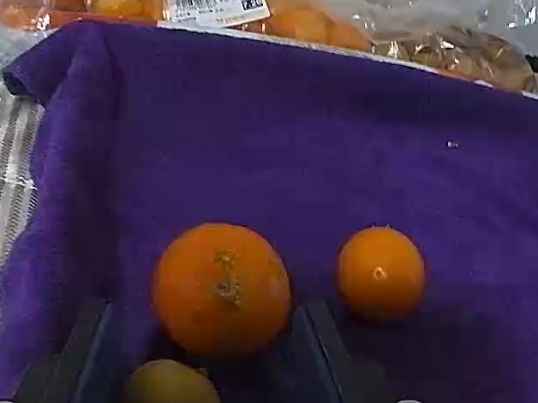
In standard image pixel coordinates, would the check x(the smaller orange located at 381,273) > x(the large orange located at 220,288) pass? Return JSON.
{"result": "yes"}

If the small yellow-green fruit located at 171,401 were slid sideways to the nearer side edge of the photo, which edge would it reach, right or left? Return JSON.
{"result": "left"}

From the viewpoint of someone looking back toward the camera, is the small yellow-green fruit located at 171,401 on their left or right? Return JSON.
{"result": "right"}

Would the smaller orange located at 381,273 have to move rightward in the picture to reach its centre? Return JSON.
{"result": "no"}

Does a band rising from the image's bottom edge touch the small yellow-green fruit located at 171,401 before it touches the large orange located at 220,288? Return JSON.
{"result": "yes"}

